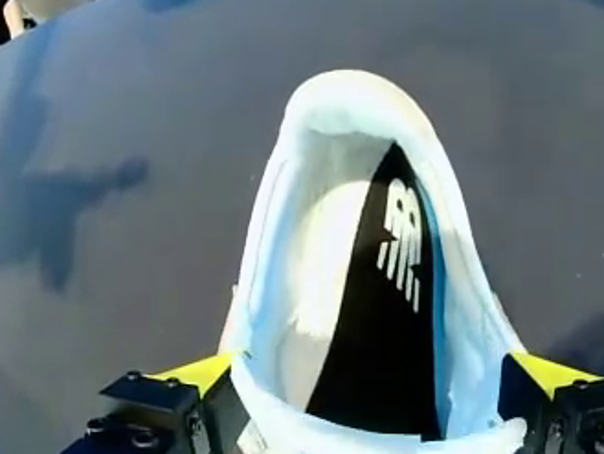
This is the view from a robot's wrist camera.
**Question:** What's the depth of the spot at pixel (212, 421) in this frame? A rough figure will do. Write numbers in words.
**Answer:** eight centimetres

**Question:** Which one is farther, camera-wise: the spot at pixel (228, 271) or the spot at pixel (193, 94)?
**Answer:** the spot at pixel (193, 94)

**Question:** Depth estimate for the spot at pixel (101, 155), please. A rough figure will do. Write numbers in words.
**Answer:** thirty-three centimetres

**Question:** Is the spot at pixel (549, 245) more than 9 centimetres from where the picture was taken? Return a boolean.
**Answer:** true

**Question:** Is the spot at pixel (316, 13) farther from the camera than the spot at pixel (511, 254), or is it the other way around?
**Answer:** the spot at pixel (316, 13)

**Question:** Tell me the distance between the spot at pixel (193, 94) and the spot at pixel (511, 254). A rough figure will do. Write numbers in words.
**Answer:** twenty-seven centimetres

